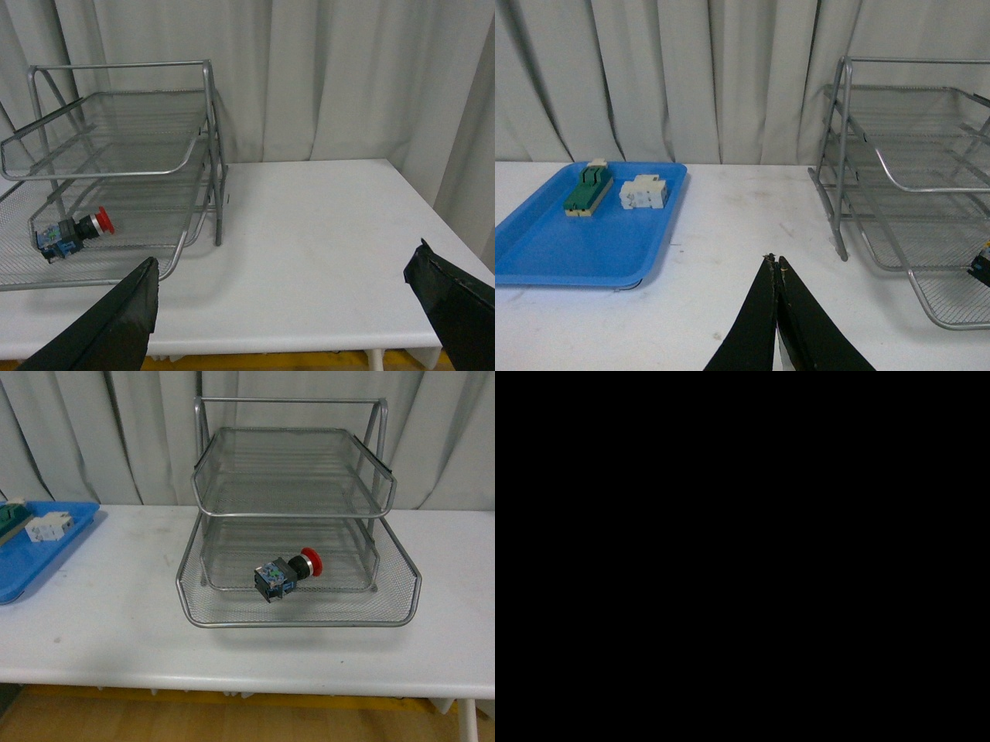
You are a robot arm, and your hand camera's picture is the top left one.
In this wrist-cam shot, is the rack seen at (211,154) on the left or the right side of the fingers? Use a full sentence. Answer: With respect to the fingers, the rack seen at (211,154) is located on the left.
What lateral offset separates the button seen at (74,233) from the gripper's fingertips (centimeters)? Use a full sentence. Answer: The left/right displacement of the button seen at (74,233) relative to the tool tip is 21.4cm left.
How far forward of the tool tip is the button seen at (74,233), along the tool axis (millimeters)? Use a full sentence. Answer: Only counting the approach direction, the button seen at (74,233) is forward of the fingertip plane by 211mm.
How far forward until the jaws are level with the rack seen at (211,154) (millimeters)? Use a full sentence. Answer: The remaining forward travel before the fingers are even with the rack seen at (211,154) is 381mm.
